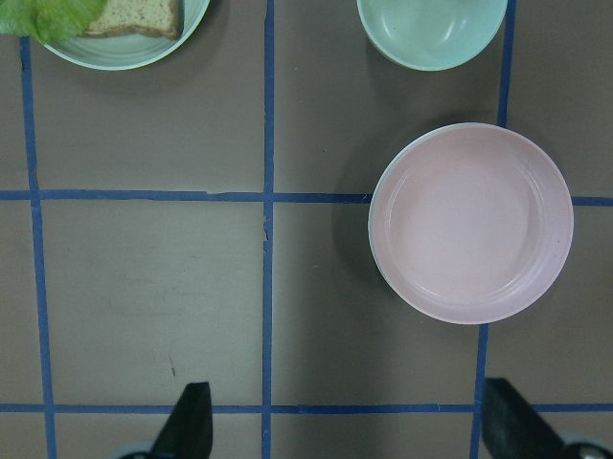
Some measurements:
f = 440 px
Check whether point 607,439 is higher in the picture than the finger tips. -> No.
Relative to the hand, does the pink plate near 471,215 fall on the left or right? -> Right.
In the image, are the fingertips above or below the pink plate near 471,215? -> Below.
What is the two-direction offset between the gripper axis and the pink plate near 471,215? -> Right by 6.2 in; up by 1.5 in.
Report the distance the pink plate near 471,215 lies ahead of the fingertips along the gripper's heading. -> 12.5 in.
